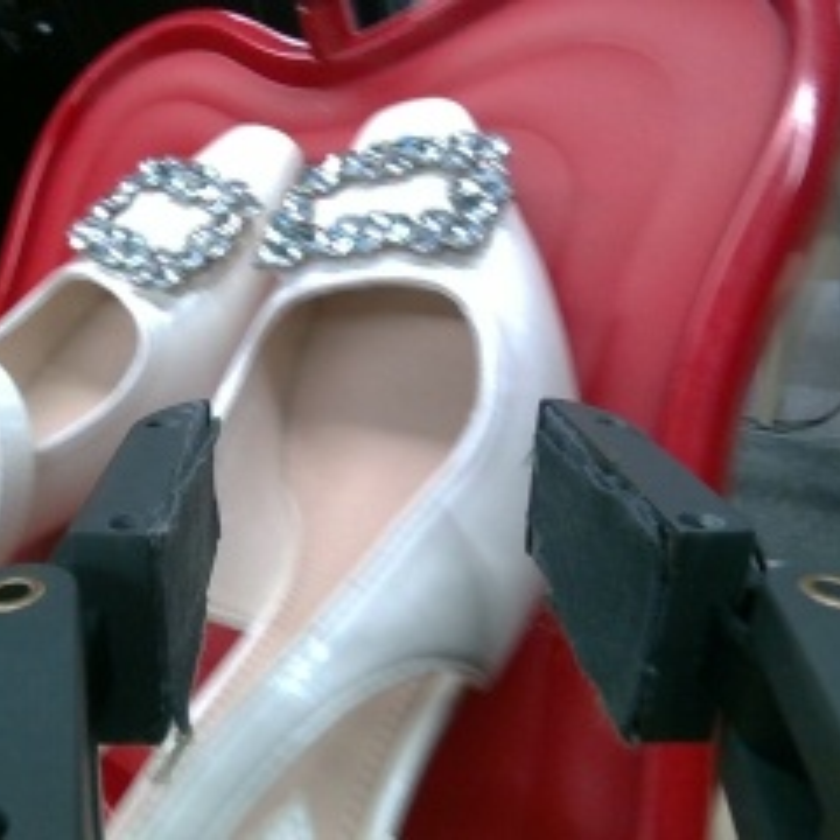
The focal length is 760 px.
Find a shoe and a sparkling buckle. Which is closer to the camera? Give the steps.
Shoe: at (110, 348), depth ≈ 23.7 cm
Sparkling buckle: at (460, 155), depth ≈ 18.5 cm
Comparison: 18.5 < 23.7
Closer: sparkling buckle
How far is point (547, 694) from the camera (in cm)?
15.6
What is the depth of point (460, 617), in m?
0.137
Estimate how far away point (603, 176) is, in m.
0.190
